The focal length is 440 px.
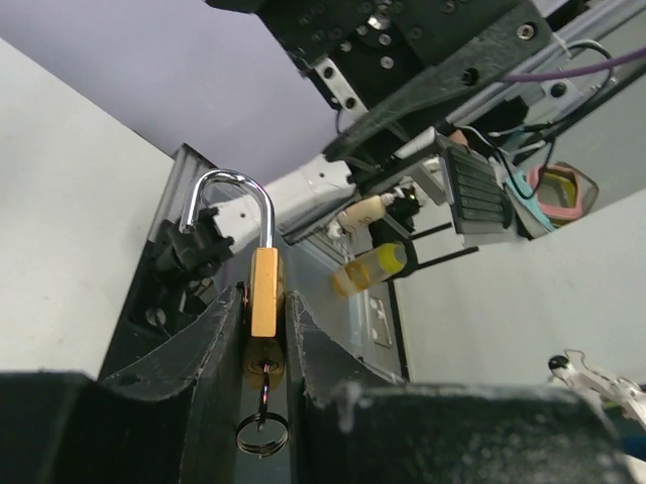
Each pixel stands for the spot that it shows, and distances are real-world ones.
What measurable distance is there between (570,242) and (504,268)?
36.5 cm

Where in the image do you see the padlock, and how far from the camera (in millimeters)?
(263, 290), 124 millimeters

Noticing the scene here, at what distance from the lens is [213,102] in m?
0.787

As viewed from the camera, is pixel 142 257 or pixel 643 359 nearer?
pixel 142 257

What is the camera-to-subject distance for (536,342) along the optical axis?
232.5 centimetres

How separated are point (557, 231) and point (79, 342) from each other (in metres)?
2.617

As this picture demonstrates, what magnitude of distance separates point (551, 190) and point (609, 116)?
50.8 cm

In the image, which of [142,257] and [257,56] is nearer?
[142,257]

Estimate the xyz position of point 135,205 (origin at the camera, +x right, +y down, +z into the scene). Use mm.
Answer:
(-306, -60, 686)

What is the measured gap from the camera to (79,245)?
1.881 ft

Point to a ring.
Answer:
[263,433]

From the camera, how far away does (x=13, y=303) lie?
470mm

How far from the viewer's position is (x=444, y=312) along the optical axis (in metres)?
2.782

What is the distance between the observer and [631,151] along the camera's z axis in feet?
8.245

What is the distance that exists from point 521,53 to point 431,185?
29.17 inches

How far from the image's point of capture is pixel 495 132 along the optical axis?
81.4 centimetres

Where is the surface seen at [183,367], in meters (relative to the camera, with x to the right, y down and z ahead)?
(-0.026, 0.023, 0.078)

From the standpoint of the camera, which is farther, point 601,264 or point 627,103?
point 627,103

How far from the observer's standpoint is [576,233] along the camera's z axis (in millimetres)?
2496
